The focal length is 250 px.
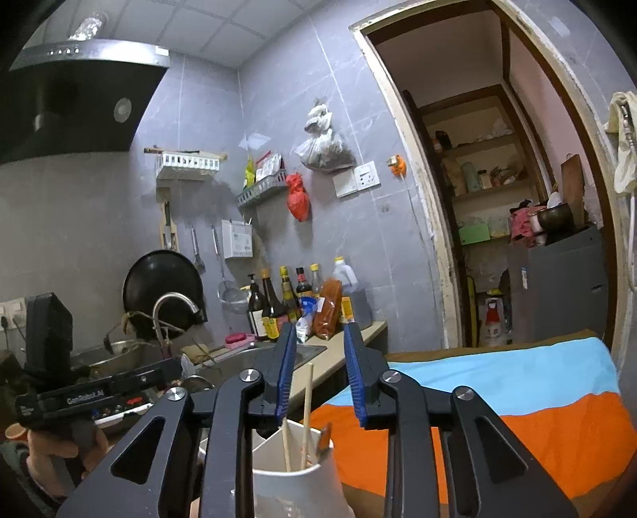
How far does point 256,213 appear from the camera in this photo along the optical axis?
1.158 m

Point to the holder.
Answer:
(295, 482)

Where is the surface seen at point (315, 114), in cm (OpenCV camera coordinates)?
(-0.2, -57.3, 80.2)

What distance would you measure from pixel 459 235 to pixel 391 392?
1845 mm

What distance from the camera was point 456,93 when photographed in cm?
141.7

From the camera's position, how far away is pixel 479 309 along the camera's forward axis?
1.531 m

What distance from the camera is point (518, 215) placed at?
3.986 feet

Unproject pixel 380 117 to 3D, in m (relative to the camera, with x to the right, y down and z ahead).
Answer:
(0.229, -0.527, 0.731)

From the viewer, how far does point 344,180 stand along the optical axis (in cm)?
84.7

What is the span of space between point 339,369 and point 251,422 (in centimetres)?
60.7

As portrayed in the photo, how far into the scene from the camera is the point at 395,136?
717 mm

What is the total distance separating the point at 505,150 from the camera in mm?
1400

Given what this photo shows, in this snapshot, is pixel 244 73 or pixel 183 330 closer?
pixel 183 330

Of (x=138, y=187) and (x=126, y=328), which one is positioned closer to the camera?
(x=126, y=328)

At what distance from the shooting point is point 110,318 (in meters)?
0.576

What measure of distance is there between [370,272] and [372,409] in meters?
0.801

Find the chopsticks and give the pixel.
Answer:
[307,403]

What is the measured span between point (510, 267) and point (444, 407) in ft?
4.985

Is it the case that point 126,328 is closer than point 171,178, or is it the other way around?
point 126,328
